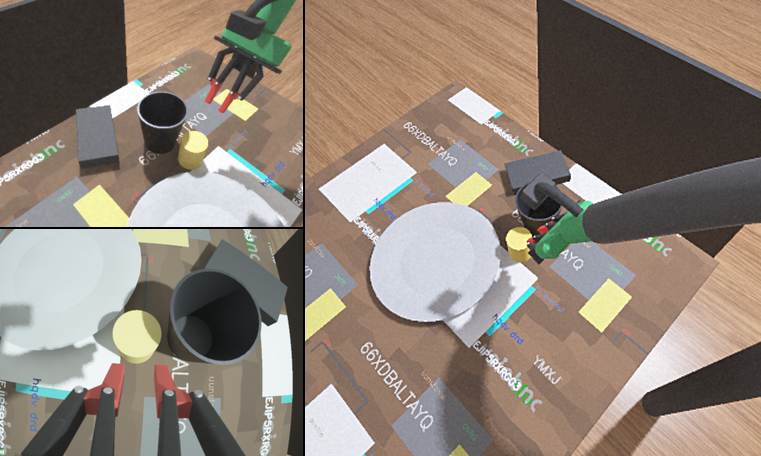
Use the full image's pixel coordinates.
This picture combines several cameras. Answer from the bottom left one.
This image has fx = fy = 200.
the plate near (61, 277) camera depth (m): 0.26
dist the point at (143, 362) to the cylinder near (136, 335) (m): 0.06
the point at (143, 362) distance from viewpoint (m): 0.25
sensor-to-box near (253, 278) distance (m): 0.27
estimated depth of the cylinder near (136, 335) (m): 0.20
